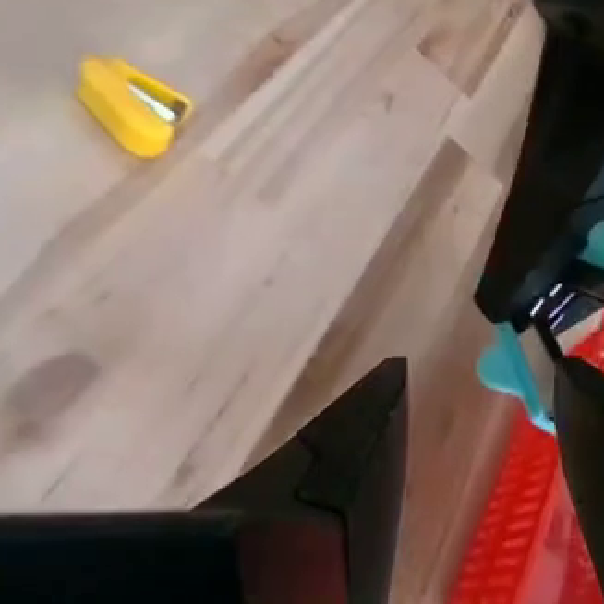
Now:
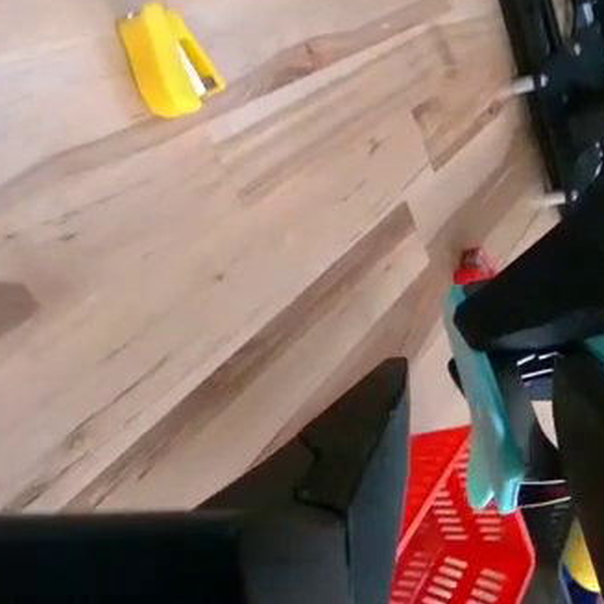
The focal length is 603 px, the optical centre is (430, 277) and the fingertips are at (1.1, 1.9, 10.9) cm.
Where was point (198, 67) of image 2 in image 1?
[160, 97]
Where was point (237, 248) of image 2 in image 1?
[278, 248]
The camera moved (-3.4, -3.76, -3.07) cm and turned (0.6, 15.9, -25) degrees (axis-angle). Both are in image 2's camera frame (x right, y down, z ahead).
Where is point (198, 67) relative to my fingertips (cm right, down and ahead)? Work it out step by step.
Same point in image 1: (160, 97)
Lens distortion: small
Without the rotation = (160, 97) rotated by (-0.6, -15.9, 25) degrees = (59, -77)
Shift in y = -77 − 67 = -144 px
Pixels from centre = -77 − 277 = -354 px
Depth = (focal length × move down − pixels from centre × move ahead) ÷ shift = (603 × (-3.76) − (-354) × (-3.07)) ÷ (-144) = (-2267.28 − 1086.78) ÷ (-144) = -3354.06 ÷ (-144) = 23.3 cm
Right of the camera = (x − centre x) × depth ÷ focal length = (198 − 430) × 23.3 ÷ 603 = -9.0 cm
Down from the camera = (y − centre y) × depth ÷ focal length = (67 − 277) × 23.3 ÷ 603 = -8.1 cm
Offset = (right, down, depth) − fingertips = (-9.0, -8.1, 23.3) − (1.1, 1.9, 10.9) = (-10.1, -10.0, 12.4) cm
Would the fingertips close on that exact spot? no
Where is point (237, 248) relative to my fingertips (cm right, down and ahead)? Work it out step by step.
Same point in image 1: (278, 248)
Lens distortion: small
Without the rotation = (278, 248) rotated by (-0.6, -15.9, 25) degrees = (117, 144)
Shift in x = 117 − 237 = -120 px
Pixels from centre = 117 − 430 = -313 px
Depth = (focal length × move right − pixels from centre × move ahead) ÷ shift = (603 × (-3.4) − (-313) × (-3.07)) ÷ (-120) = (-2050.2 − 960.91) ÷ (-120) = -3011.11 ÷ (-120) = 25.1 cm
Right of the camera = (x − centre x) × depth ÷ focal length = (237 − 430) × 25.1 ÷ 603 = -8.0 cm
Down from the camera = (y − centre y) × depth ÷ focal length = (248 − 277) × 25.1 ÷ 603 = -1.2 cm
Offset = (right, down, depth) − fingertips = (-8.0, -1.2, 25.1) − (1.1, 1.9, 10.9) = (-9.1, -3.1, 14.2) cm
Would the fingertips close on that exact spot? no
